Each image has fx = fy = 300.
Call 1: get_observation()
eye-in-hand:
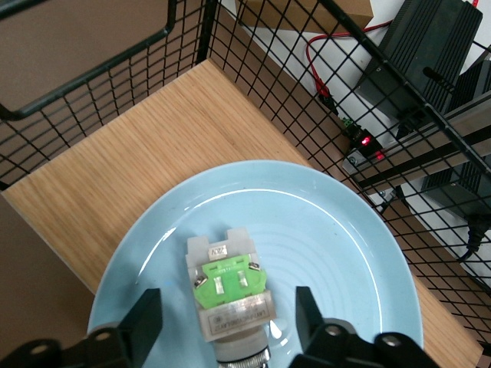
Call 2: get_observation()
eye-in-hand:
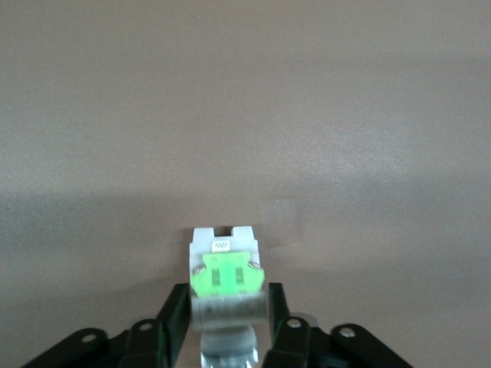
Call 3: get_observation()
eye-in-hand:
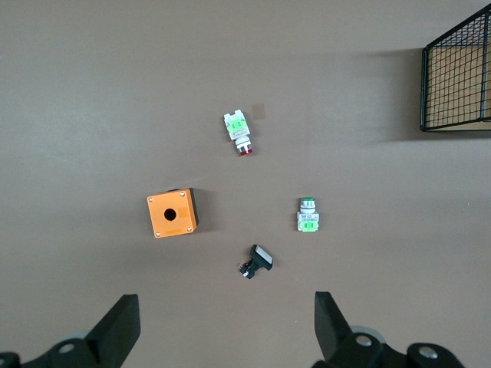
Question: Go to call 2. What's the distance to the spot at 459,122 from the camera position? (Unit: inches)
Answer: 8.0in

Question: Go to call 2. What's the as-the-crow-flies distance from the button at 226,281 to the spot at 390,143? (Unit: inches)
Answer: 5.4in

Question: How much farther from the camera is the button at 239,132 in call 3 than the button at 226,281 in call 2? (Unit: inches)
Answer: 15.9in

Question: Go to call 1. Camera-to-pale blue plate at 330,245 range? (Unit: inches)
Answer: 7.6in

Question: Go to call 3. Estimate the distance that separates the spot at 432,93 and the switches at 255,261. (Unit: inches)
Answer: 18.1in

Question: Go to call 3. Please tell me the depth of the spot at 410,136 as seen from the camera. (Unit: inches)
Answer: 22.6in

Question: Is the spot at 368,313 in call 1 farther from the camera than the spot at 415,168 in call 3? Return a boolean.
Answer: False

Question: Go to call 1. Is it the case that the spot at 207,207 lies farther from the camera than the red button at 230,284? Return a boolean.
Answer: True

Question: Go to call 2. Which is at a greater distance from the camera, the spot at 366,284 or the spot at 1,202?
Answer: The spot at 366,284

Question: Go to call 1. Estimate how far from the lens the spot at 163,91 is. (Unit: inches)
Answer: 7.7in

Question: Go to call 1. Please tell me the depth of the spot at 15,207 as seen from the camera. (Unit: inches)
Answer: 6.2in

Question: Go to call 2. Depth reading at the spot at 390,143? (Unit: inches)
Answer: 7.7in

